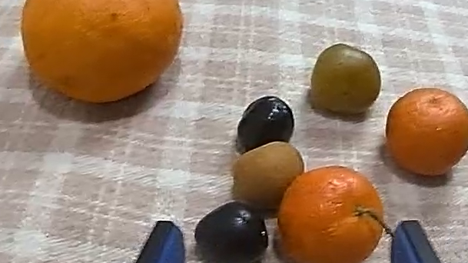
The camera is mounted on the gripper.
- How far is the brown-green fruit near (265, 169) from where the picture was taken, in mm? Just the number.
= 172
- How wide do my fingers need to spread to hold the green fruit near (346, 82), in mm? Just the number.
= 32
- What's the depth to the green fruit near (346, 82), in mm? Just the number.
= 210
